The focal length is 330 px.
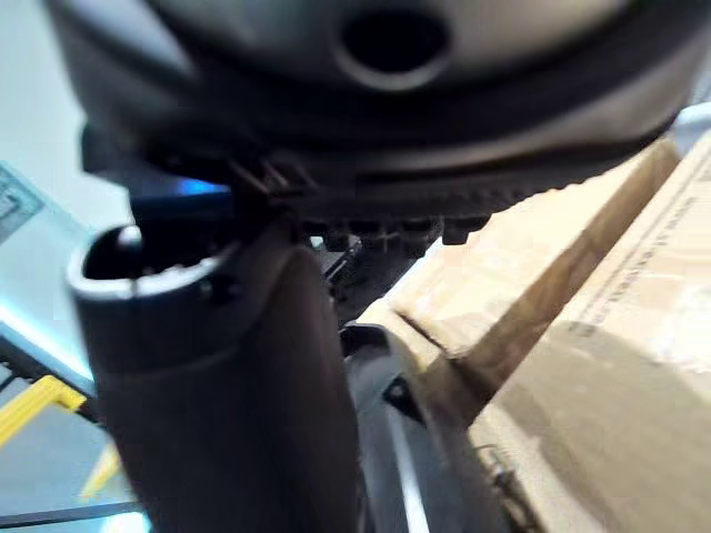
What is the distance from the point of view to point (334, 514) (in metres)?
0.072

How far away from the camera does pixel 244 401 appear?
5.1 centimetres

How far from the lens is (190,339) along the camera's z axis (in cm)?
4.7

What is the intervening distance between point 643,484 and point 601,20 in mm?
107

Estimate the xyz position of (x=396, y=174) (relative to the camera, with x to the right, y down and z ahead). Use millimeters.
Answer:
(5, -16, 55)

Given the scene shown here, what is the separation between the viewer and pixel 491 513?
104mm

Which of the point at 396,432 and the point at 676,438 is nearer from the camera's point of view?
the point at 676,438

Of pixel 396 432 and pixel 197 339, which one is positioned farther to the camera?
pixel 396 432

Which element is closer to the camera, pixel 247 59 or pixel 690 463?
pixel 247 59

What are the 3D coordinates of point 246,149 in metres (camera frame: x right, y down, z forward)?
(-0.018, -0.019, 0.051)

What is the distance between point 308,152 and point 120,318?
0.036m

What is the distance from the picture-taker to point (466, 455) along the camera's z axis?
4.82 inches

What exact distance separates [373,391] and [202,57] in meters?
0.164

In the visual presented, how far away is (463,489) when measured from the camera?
110 millimetres

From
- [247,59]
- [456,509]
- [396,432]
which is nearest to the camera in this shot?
[247,59]

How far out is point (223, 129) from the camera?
1.91 inches

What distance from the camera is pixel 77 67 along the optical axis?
4.4cm

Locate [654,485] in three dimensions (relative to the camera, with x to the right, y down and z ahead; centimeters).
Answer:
(7.4, 5.5, 8.4)

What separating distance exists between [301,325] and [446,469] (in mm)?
91

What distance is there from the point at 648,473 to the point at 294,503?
0.091 m

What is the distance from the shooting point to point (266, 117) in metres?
0.047

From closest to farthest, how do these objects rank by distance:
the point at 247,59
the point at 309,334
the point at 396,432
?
the point at 247,59
the point at 309,334
the point at 396,432

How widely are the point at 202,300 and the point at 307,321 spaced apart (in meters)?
0.021
